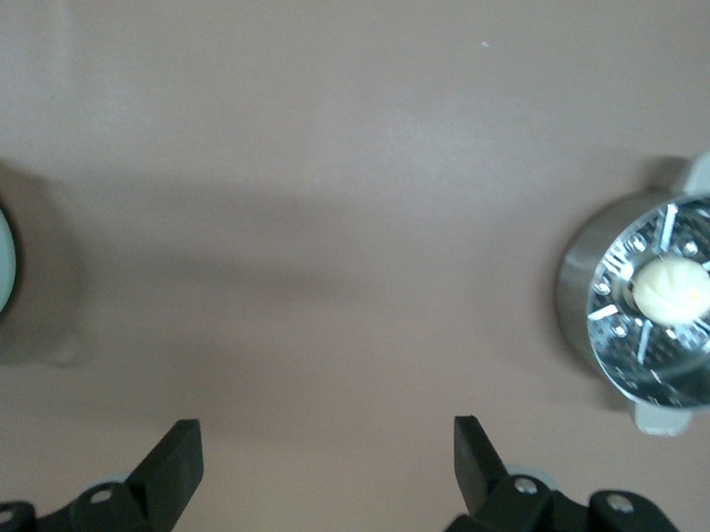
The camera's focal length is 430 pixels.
Q1. Is the surface at (412, 499) nearer the camera than the surface at (358, 211), or is it the reverse?
A1. The surface at (358, 211).

Q2. Estimate the distance between the camera and the surface at (263, 500). (in inches)
A2. 23.3 in.

Q3. Figure out the depth difference between the surface at (435, 438) and the closer surface at (605, 53)
(in inches)
A3. 4.1 in.

